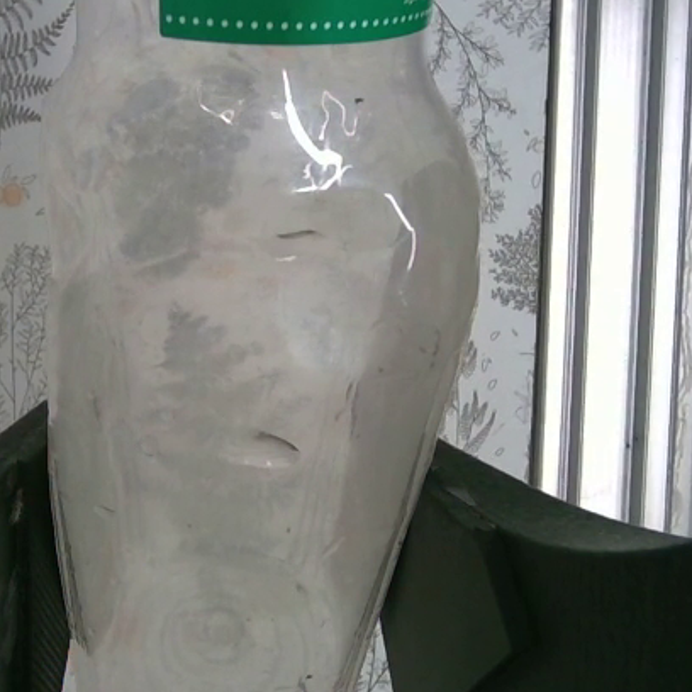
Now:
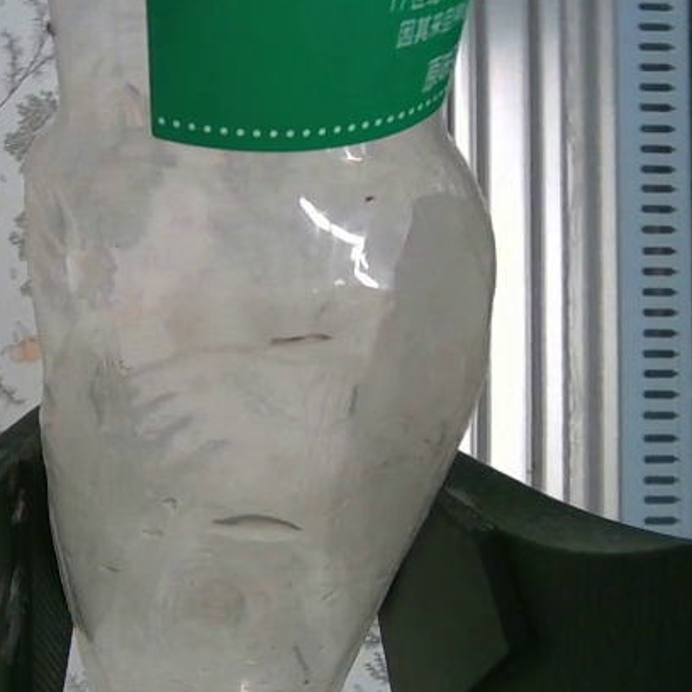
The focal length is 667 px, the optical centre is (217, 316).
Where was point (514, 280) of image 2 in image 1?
[620, 241]
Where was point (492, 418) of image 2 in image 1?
[587, 386]
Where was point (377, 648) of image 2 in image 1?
hidden
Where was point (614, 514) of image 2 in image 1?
out of view
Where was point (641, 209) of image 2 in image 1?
out of view
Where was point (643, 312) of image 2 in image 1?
out of view
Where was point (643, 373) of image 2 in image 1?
out of view
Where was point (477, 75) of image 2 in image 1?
[586, 17]
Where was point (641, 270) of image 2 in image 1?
out of view
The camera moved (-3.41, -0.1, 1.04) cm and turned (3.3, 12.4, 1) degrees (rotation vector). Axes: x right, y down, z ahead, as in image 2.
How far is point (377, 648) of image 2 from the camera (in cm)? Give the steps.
Match in image 1: hidden, so can't triangulate
Estimated depth ≈ 34.5 cm
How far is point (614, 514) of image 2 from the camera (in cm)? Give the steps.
Match in image 1: out of view, so can't triangulate
Estimated depth ≈ 34.9 cm
